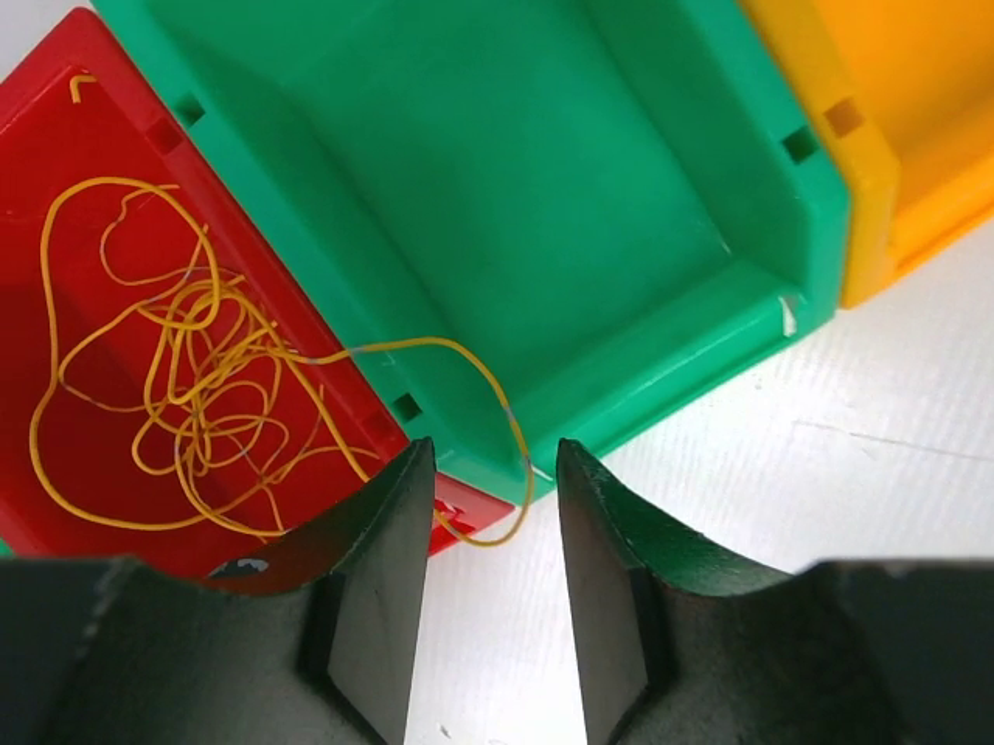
Query: Sideways adjustment for the red tray at pixel <59, 143>, in millimetres?
Result: 118 mm to the left
Query: Compute the distance from the fingertips to the green tray at pixel <587, 190>. [millimetres]
Result: About 110 mm
Query: distance left right from fingers to the yellow bin at pixel <892, 76>, in millimetres?
Result: 128 mm to the right
Query: What forward distance along the tool axis separates the fingertips from the red tray at pixel <59, 143>, in millimetres?
Result: About 72 mm
